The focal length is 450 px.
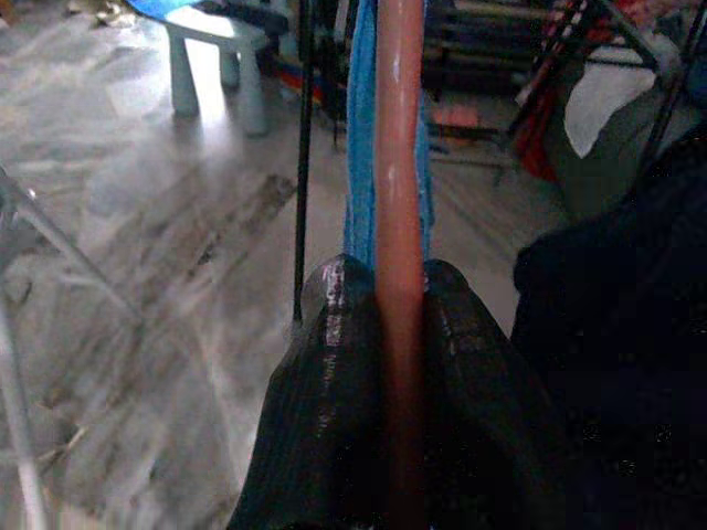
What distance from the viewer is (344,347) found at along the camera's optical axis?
0.205 ft

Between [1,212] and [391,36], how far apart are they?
580 millimetres

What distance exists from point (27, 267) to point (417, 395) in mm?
1132

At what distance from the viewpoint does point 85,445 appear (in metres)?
0.73

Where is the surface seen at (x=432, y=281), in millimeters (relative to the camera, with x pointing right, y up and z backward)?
(14, -4, -80)

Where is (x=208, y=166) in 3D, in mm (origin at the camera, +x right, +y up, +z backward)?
(-403, 256, -1226)

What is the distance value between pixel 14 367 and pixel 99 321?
372mm

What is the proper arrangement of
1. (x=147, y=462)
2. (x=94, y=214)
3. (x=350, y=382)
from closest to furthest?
(x=350, y=382) → (x=147, y=462) → (x=94, y=214)

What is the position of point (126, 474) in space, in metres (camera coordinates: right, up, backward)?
(-0.365, -0.342, -0.711)

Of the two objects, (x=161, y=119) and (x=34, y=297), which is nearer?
(x=34, y=297)

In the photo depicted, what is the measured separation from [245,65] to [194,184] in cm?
34.9

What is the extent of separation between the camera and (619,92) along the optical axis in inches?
34.06

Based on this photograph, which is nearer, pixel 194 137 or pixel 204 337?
pixel 204 337

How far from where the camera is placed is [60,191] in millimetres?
1104

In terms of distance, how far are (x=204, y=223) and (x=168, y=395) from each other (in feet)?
1.43

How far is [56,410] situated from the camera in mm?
771

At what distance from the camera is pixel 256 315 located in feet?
3.04

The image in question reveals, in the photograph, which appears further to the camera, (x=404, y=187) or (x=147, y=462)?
(x=147, y=462)

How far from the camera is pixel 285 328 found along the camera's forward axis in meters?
0.91

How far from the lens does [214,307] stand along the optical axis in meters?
0.93

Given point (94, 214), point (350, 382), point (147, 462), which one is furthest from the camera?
point (94, 214)

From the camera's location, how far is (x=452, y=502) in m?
0.06
